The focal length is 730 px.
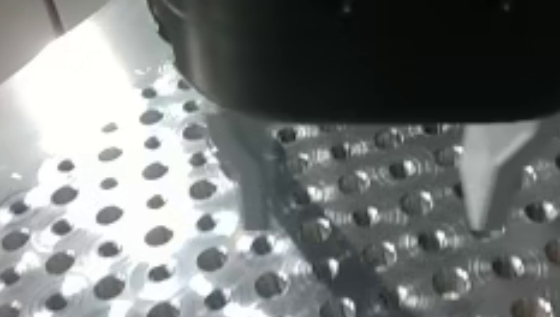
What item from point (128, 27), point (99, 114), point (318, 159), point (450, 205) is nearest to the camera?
point (450, 205)

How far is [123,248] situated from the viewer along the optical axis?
0.679 ft

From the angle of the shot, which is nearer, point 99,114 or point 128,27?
point 99,114

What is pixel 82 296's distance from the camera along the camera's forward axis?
0.647 feet

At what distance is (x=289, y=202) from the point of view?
205 mm

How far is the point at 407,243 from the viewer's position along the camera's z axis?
18.5 centimetres

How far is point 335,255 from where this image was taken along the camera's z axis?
7.38 inches

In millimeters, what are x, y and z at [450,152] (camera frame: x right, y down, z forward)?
(48, -2, 205)

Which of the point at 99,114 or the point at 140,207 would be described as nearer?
the point at 140,207

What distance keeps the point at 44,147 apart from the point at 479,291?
6.03 inches

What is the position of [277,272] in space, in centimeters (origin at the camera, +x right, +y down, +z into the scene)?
(-0.1, 3.0, 18.8)

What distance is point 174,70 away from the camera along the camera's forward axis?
0.27 metres

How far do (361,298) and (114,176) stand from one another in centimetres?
9.4

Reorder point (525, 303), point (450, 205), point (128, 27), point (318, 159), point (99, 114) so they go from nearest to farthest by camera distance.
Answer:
point (525, 303) → point (450, 205) → point (318, 159) → point (99, 114) → point (128, 27)

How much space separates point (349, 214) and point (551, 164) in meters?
0.06

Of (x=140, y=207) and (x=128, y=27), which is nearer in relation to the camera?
(x=140, y=207)

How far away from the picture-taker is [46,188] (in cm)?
23.3

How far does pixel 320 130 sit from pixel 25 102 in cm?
11.6

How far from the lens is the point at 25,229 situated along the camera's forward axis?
0.22 metres

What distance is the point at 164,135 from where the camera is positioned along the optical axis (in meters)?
0.24

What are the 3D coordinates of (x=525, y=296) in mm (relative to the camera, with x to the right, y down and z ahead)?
(57, 32, 166)

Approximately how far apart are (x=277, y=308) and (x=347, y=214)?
0.03 metres
